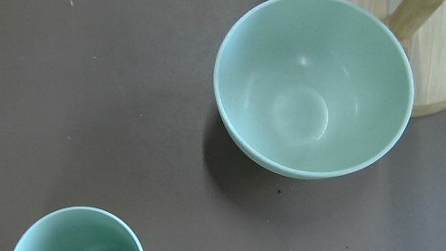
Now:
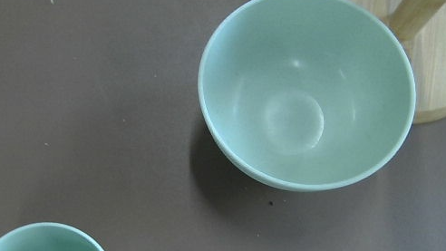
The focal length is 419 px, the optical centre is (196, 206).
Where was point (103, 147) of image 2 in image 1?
[123, 139]
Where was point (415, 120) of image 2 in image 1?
[413, 114]
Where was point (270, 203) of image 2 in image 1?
[279, 191]
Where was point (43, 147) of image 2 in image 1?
[67, 139]
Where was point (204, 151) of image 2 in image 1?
[216, 144]
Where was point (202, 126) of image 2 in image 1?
[215, 120]
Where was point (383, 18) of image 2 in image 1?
[384, 19]
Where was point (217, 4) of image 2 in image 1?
[227, 6]
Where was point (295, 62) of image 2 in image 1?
[302, 61]
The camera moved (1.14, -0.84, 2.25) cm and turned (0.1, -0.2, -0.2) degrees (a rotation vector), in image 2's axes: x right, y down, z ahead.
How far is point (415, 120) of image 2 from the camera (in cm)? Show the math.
Match in image 1: (413, 114)
Lens distortion: small
Corrected for the turn = (413, 114) rotated by (-0.1, 0.2, 0.2) degrees = (415, 115)
Shift in y = 115 − 120 = -5 px, too small to triangulate
Depth by eye ≈ 31.1 cm
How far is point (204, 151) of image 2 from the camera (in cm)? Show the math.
Match in image 1: (216, 144)
Lens distortion: small
Corrected for the turn = (216, 144) rotated by (-0.1, 0.2, 0.2) degrees = (218, 145)
Shift in x = 218 − 204 = 14 px
Pixels from centre = 218 − 196 = 22 px
Depth = (focal length × move right − pixels from centre × move ahead) / shift = (419 × 1.14 − 22 × 2.25) / 14 = (477.66 − 49.5) / 14 = 428.16 / 14 = 30.6 cm
